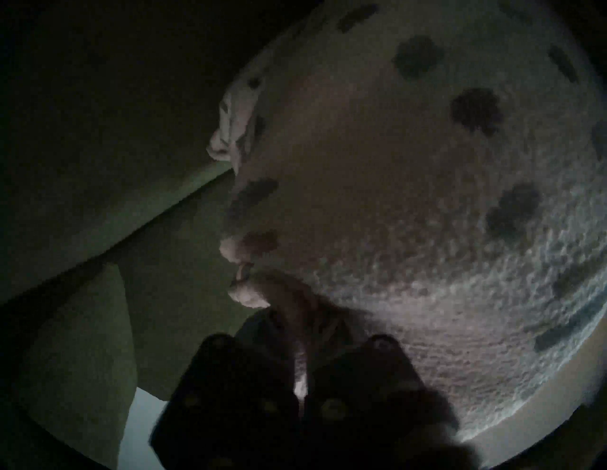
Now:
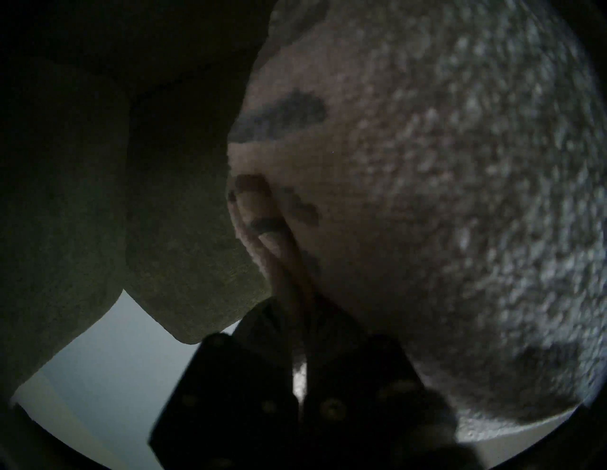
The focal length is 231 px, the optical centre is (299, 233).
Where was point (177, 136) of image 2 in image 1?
[142, 270]
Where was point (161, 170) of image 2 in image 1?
[135, 294]
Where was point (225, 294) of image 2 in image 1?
[189, 359]
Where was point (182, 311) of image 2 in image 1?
[161, 377]
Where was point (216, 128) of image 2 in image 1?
[167, 259]
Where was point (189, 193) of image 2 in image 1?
[156, 303]
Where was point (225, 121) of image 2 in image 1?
[172, 253]
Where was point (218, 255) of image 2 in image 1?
[181, 335]
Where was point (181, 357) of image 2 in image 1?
[154, 413]
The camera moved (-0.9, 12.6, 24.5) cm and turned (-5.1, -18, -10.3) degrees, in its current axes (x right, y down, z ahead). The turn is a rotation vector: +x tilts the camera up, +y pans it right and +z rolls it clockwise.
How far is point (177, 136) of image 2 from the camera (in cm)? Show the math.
Same point in image 1: (142, 270)
Lens distortion: too large to triangulate
Depth by eye ≈ 31.4 cm
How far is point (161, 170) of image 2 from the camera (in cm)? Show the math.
Same point in image 1: (135, 294)
Lens distortion: too large to triangulate
Depth by eye ≈ 31.7 cm
